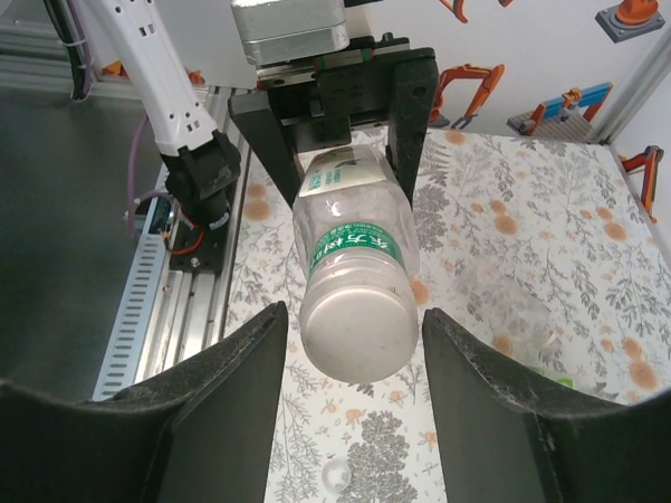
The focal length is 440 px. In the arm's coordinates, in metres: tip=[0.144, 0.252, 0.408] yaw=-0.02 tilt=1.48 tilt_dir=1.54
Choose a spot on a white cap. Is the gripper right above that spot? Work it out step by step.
White cap: at (358, 312)
Where the gripper would land: (354, 316)
Gap right in the picture ≈ 0.000 m
Gap up in the picture ≈ -0.002 m
Picture right, in the arm's axes = (cos(yaw), sin(yaw)) = (cos(-0.02), sin(-0.02)) = (1.000, -0.020)
Picture up, in the arm's axes = (-sin(yaw), cos(yaw)) = (0.020, 1.000)
Move = gap right * picture right + gap up * picture up = 0.000 * (1.000, -0.020) + (-0.002) * (0.020, 1.000) = (0.000, -0.002) m
New position = tip + move = (0.144, 0.252) + (0.000, -0.002) = (0.144, 0.250) m
Distance to move = sqrt(0.000^2 + (-0.002)^2) = 0.002 m
Lined up (within 0.02 m)? 0.002 < 0.02, so yes
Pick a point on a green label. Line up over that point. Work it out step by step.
Green label: at (351, 234)
Where the gripper would land: (354, 316)
Gap right in the picture ≈ -0.001 m
Gap up in the picture ≈ 0.040 m
Picture right, in the arm's axes = (cos(yaw), sin(yaw)) = (cos(-0.02), sin(-0.02)) = (1.000, -0.020)
Picture up, in the arm's axes = (-sin(yaw), cos(yaw)) = (0.020, 1.000)
Move = gap right * picture right + gap up * picture up = -0.001 * (1.000, -0.020) + 0.040 * (0.020, 1.000) = (0.000, 0.040) m
New position = tip + move = (0.144, 0.252) + (0.000, 0.040) = (0.144, 0.292) m
Distance to move = sqrt(0.000^2 + 0.040^2) = 0.040 m
Already lined up (within 0.02 m)? 0.040 >= 0.02, so no
